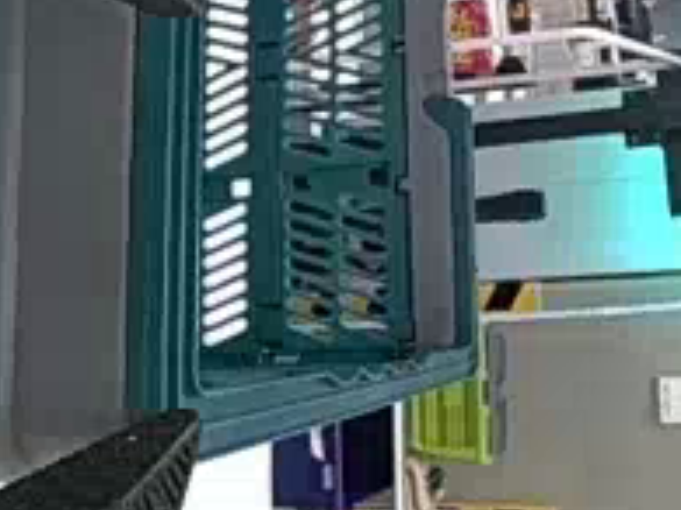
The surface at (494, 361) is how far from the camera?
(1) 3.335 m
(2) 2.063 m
(2)
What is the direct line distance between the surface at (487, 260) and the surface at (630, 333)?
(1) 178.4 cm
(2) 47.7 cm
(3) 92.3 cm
(2)
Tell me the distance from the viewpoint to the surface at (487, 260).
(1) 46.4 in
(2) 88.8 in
(2)
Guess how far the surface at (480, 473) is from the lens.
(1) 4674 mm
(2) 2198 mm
(2)
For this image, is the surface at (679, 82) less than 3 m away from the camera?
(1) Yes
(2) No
(1)
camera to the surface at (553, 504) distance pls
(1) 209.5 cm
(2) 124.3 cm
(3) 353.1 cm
(1)
